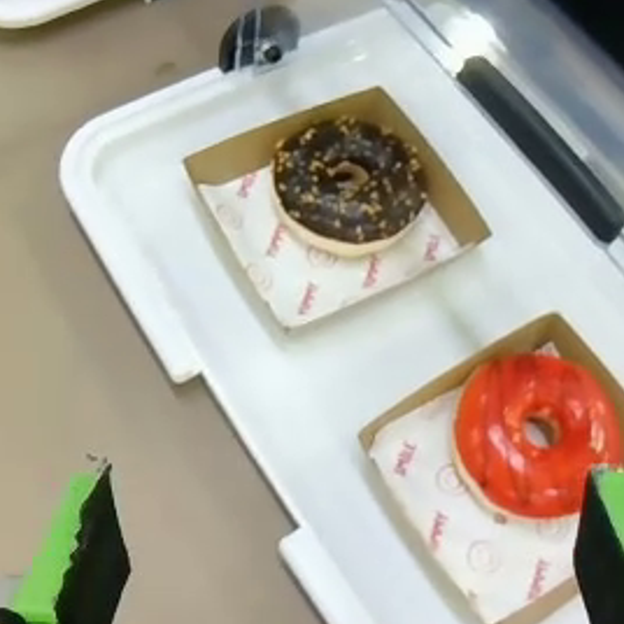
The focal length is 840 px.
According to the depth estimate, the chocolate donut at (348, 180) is 503 millimetres from the camera.
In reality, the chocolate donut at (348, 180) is 90 millimetres wide.
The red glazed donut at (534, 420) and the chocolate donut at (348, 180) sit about 178 millimetres from each other.
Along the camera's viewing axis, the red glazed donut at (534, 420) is 443 millimetres out.
